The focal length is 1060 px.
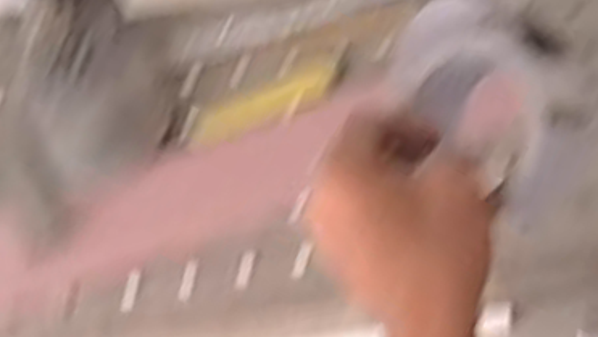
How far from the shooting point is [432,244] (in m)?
0.505

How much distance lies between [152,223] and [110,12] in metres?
0.221

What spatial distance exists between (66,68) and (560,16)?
49.1 cm

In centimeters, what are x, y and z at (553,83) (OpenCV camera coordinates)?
(13.8, -4.6, 56.5)

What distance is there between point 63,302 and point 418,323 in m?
0.556

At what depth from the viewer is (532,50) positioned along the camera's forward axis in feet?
1.841

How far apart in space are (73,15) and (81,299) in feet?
0.957

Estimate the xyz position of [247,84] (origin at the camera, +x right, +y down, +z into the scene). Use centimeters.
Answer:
(-5.3, -8.8, 113.0)

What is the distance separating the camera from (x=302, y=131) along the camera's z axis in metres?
1.084

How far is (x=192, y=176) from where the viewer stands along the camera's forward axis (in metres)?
1.074

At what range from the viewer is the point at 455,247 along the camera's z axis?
506 mm

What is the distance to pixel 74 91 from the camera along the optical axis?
3.464 ft

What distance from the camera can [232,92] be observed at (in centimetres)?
112.6

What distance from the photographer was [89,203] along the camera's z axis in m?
1.044

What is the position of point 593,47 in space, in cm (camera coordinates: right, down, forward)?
(29.9, -12.2, 104.9)

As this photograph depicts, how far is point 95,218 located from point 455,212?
591 millimetres

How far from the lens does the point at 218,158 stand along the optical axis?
1.081m
